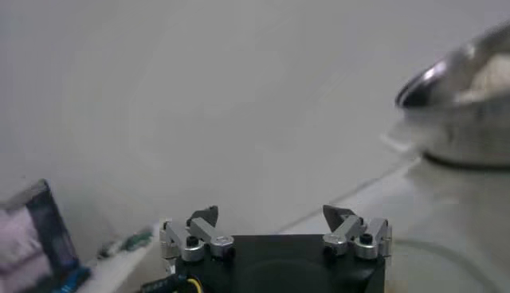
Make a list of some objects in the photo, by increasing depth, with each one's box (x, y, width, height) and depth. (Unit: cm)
silver metal bowl: [396, 23, 114, 144]; 22.7 cm
green object: [120, 228, 33, 24]; 51.7 cm

